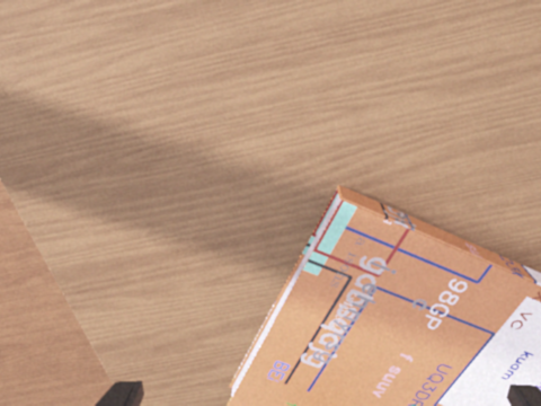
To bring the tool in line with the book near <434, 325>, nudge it right.
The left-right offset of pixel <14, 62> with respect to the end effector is 13.0 cm to the left.
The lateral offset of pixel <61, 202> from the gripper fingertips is 12.5 cm to the left.
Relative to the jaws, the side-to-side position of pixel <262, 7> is 2.2 cm to the left.
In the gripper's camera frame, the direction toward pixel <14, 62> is up.
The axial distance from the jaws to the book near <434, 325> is 9.6 cm.
